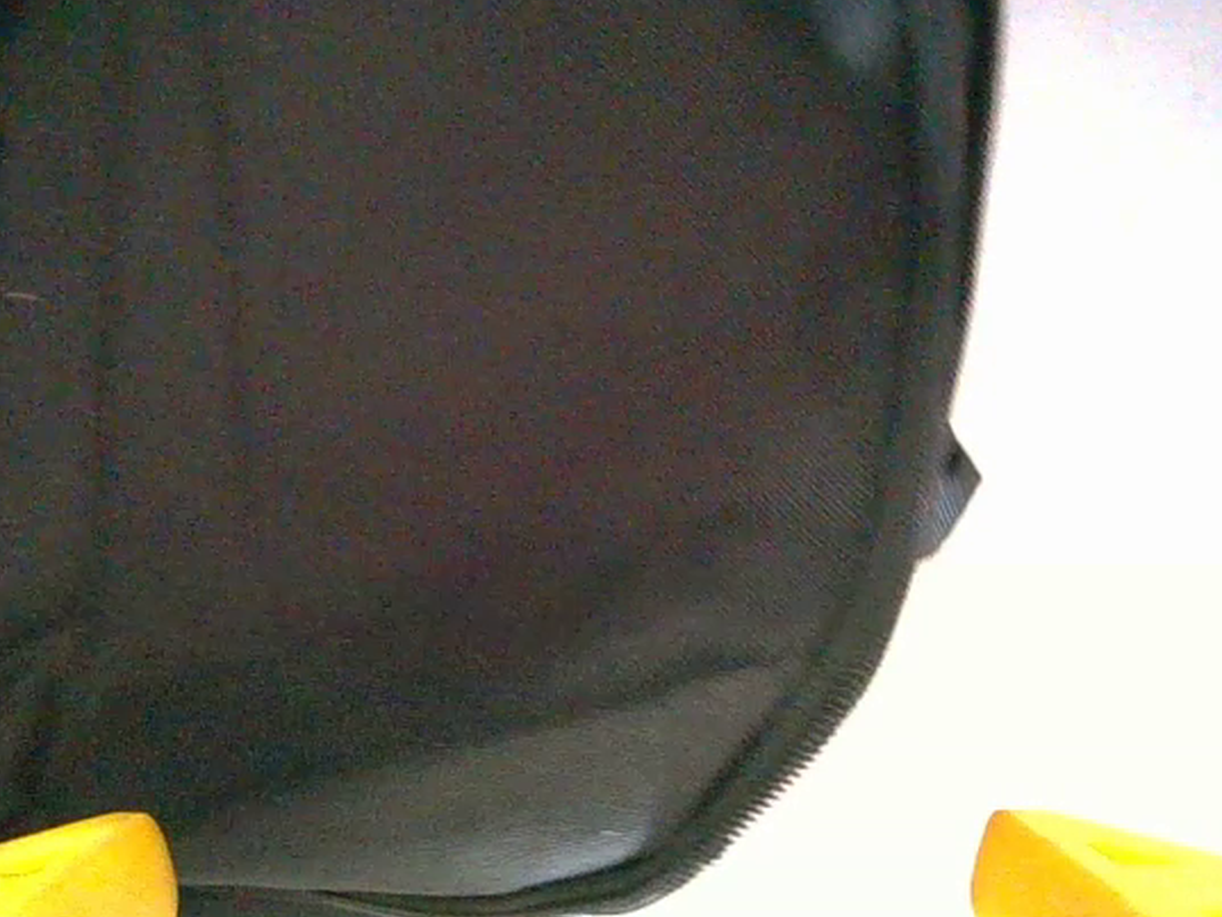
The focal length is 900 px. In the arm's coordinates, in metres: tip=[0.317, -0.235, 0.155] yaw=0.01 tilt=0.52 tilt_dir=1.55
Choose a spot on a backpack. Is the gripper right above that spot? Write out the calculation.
Backpack: at (399, 438)
Going straight down, the gripper lands at: (564, 725)
Gap right in the picture ≈ -0.034 m
Gap up in the picture ≈ 0.058 m
Picture right, in the arm's axes = (cos(yaw), sin(yaw)) = (cos(0.01), sin(0.01)) = (1.000, 0.010)
Picture up, in the arm's axes = (-sin(yaw), cos(yaw)) = (-0.010, 1.000)
Move = gap right · picture right + gap up · picture up = -0.034 · (1.000, 0.010) + 0.058 · (-0.010, 1.000) = (-0.035, 0.058) m
Target = tip + move = (0.317, -0.235) + (-0.035, 0.058) = (0.282, -0.177) m
Length of the move = √((-0.035)² + 0.058²) = 0.068 m
Lined up (within 0.02 m)? 0.068 ≥ 0.02, so no
